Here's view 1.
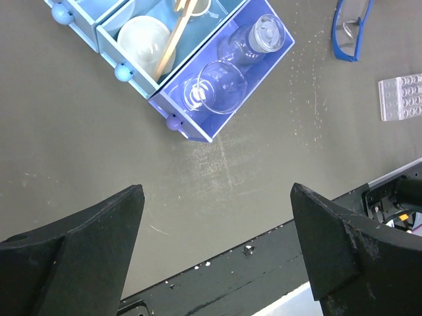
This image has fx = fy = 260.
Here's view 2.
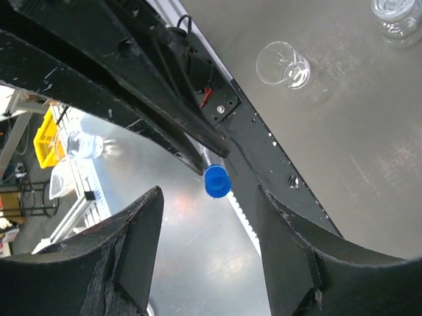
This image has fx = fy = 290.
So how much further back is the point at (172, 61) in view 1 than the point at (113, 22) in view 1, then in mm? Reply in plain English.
Around 60 mm deeper.

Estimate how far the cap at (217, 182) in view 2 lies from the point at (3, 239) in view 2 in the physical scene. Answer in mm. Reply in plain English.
Around 3989 mm.

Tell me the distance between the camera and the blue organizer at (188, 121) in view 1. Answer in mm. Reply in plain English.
Roughly 268 mm from the viewpoint.

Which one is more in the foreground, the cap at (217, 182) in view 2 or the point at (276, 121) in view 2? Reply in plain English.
That would be the cap at (217, 182) in view 2.

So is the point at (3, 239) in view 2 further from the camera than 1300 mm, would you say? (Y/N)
Y

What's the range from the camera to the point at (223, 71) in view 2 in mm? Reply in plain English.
The point at (223, 71) in view 2 sits about 521 mm away.

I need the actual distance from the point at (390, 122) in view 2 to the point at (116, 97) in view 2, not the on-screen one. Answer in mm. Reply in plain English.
344 mm

